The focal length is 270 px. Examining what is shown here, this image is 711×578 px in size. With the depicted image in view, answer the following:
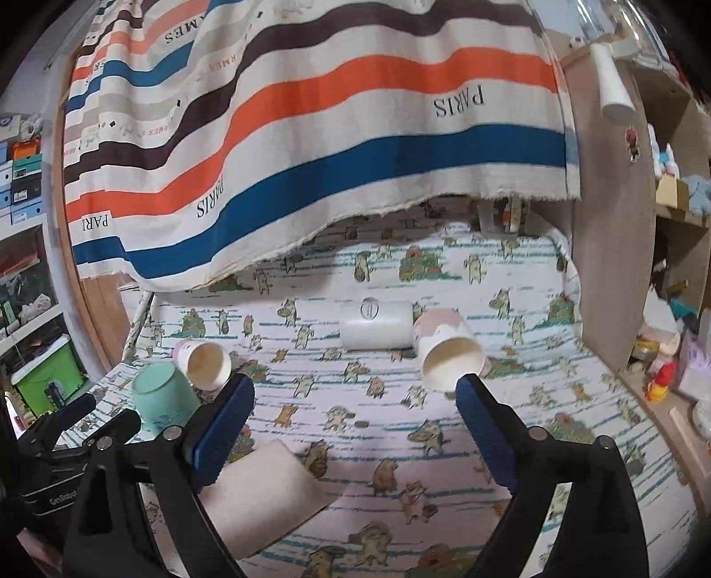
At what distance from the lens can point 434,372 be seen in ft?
1.104

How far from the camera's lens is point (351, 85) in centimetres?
32.8

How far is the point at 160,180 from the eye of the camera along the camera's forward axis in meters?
0.459

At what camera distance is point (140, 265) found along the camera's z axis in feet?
1.497

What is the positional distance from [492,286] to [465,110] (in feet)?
1.003

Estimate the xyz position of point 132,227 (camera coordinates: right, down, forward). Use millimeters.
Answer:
(-475, -138, 430)

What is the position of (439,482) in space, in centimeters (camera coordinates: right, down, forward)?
(7.8, 17.9, 19.8)

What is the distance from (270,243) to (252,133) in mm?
170

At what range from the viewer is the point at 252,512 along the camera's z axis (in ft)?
0.459

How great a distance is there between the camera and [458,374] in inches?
13.11

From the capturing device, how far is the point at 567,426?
214 millimetres

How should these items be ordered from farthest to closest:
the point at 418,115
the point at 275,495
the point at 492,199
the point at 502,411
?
1. the point at 492,199
2. the point at 418,115
3. the point at 275,495
4. the point at 502,411

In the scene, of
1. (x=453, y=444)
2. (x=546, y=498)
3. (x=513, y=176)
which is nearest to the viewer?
(x=546, y=498)

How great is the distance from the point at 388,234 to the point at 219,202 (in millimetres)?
320

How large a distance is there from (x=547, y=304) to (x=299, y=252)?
1.585 ft

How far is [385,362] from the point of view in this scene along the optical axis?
40.5 centimetres

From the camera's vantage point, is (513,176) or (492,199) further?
(492,199)

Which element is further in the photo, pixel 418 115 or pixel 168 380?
pixel 418 115

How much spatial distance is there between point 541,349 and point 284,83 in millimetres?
586

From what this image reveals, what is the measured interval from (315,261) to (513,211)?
36.3 centimetres

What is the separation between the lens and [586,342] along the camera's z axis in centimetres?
34.5

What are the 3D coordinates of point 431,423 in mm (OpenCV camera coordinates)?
(86, 151, 275)

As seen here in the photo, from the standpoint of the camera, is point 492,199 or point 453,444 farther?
point 492,199
